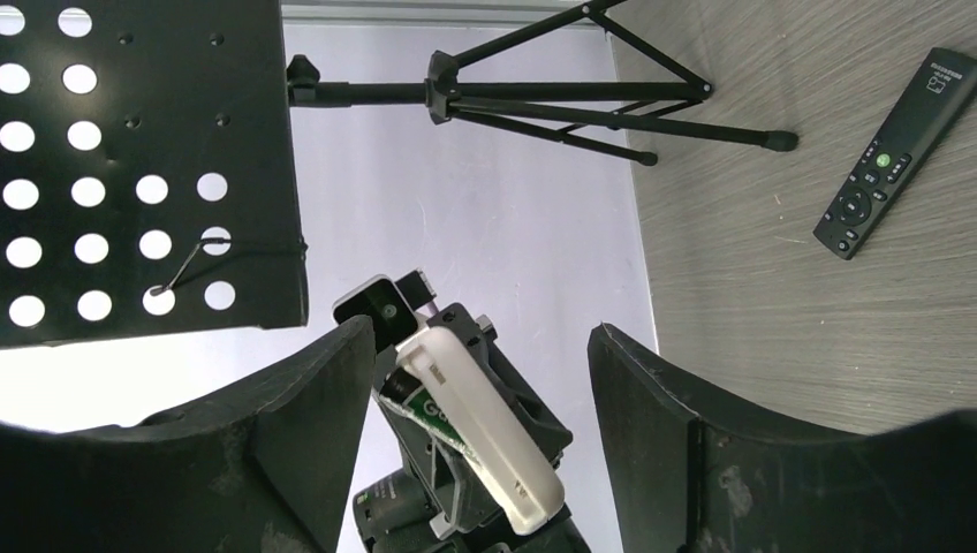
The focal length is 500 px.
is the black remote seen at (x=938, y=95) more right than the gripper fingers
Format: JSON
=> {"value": true}
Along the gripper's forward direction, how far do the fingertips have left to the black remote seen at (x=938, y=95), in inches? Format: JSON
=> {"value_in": 8.4}
